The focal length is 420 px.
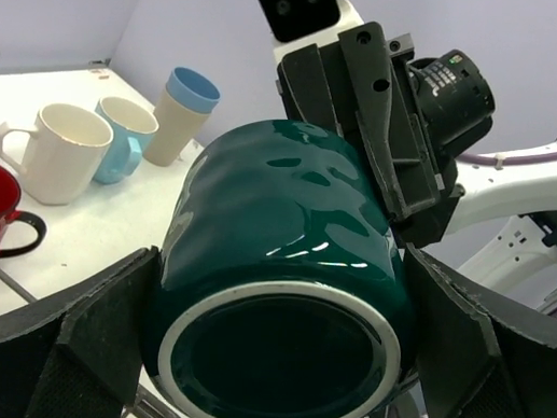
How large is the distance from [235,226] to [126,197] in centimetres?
57.2

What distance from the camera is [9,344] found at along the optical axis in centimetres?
7.2

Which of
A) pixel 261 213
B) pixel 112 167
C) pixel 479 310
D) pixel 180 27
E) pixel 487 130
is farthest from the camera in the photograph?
pixel 180 27

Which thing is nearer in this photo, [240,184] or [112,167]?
[240,184]

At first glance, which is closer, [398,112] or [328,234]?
[328,234]

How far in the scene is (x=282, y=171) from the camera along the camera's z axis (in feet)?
0.417

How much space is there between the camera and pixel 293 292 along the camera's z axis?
0.097 meters

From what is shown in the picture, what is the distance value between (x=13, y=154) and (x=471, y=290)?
0.624 meters

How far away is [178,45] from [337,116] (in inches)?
30.79

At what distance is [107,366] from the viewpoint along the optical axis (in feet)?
0.330

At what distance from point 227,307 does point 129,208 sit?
565 mm

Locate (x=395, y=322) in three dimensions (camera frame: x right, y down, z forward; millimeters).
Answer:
(29, 28, 103)

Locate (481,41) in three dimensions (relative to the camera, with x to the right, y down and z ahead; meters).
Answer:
(0.337, -0.279, 0.677)

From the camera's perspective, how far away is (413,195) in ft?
0.693

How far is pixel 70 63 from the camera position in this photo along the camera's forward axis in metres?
0.847

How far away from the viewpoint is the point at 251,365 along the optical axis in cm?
11.3

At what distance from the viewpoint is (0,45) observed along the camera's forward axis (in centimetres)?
68.8

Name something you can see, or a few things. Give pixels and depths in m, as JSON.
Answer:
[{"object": "dark teal cup", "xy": [274, 227], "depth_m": 0.104}]
